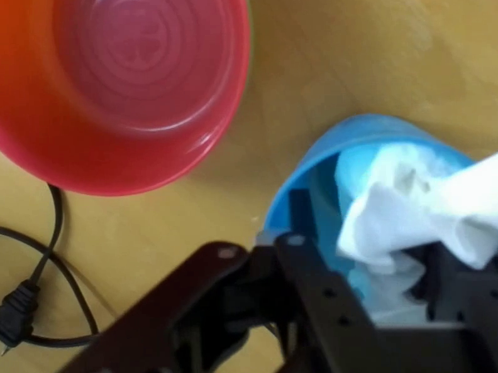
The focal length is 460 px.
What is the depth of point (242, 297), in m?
0.117
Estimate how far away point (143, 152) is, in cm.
20.5
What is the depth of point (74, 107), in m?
0.216
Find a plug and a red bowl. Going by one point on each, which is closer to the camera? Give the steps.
Plug: at (7, 323), depth ≈ 26.1 cm
Red bowl: at (94, 33), depth ≈ 20.9 cm
Compare the depths: 20.9 < 26.1
Closer: red bowl
